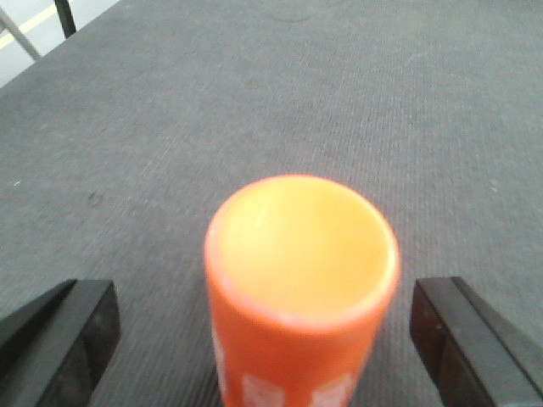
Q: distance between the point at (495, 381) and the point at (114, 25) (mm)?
It comes to 310 mm.

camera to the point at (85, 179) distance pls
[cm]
It's roughly 19.7 cm from the lens.

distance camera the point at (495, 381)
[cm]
I'd estimate 7.1 cm.

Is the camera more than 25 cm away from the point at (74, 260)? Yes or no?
no

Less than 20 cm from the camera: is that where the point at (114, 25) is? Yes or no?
no

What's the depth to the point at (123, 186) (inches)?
Depth: 7.7 in.

